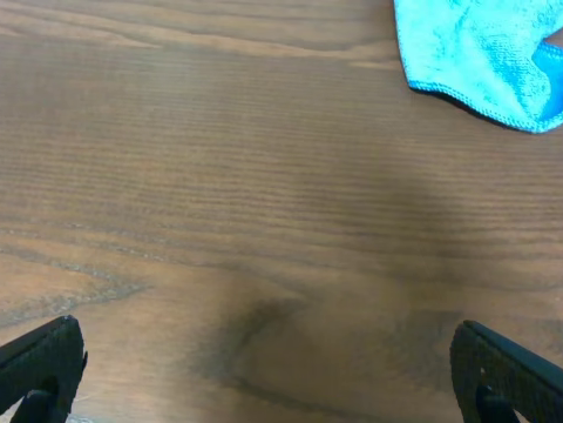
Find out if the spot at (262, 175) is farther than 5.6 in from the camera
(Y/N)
Y.
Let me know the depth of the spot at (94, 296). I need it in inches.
7.2 in.
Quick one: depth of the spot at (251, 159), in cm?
23.2 cm.
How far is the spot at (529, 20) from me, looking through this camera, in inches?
11.2 in.
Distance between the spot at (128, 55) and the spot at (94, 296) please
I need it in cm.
17.7 cm.
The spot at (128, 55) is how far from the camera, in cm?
26.7 cm.
